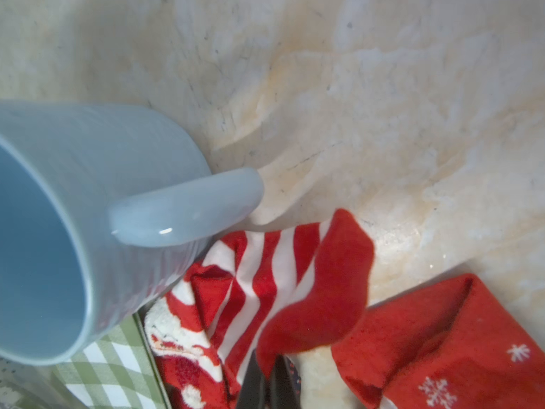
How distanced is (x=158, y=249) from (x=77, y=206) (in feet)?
0.107

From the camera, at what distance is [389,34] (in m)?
0.109

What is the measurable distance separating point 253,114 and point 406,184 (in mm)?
86

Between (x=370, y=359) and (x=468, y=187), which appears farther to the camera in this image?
(x=370, y=359)

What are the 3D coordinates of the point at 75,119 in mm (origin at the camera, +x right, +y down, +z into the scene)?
(-72, -29, 88)

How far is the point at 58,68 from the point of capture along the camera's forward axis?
0.145 metres

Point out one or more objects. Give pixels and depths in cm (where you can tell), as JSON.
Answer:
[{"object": "blue mug", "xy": [8, 226]}, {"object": "striped red sock", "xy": [275, 274], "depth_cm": 12.9}]

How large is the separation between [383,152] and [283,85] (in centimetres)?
5.9

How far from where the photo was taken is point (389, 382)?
0.136 meters

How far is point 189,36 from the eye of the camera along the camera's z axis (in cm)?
12.5

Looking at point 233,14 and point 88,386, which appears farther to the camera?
point 88,386

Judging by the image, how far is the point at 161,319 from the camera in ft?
0.512

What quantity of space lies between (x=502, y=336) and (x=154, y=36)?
0.231m

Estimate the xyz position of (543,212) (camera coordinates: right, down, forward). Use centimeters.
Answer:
(12.8, 0.4, 11.3)

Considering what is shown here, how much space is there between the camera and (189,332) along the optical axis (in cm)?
14.8

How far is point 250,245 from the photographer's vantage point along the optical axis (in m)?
0.137

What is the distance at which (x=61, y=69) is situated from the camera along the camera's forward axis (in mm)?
144

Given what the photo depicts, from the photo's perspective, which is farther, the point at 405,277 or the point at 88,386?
the point at 88,386
